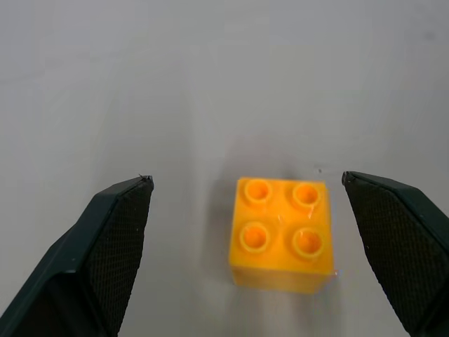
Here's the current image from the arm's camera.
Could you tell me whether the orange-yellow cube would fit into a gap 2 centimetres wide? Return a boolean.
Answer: False
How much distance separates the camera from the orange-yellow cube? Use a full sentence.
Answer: The z-distance from the camera to the orange-yellow cube is 9.7 centimetres.
